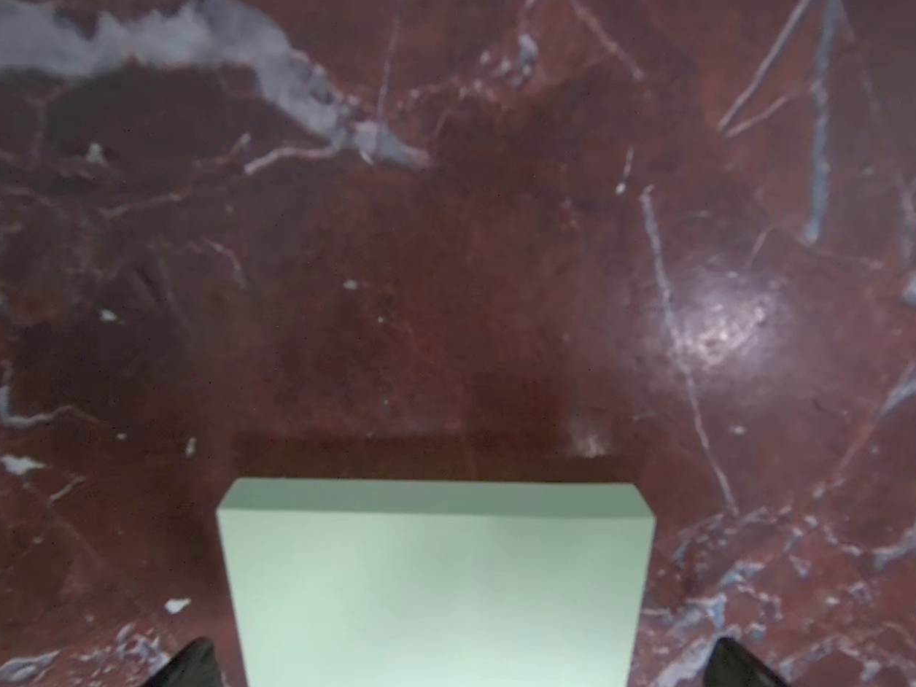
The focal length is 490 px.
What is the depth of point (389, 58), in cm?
7.2
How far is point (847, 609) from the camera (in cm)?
10.5
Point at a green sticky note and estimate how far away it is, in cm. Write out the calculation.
Pixel: (439, 610)
Edges: (241, 644), (631, 650)
Span in the image = sqrt((631 - 241)**2 + (650 - 644)**2) = 390 px
Physical span ~ 7.7 cm
Distance = focal length * physical span / span in the image = 490 * 7.7 / 390 = 9.7 cm
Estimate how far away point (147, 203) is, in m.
0.079
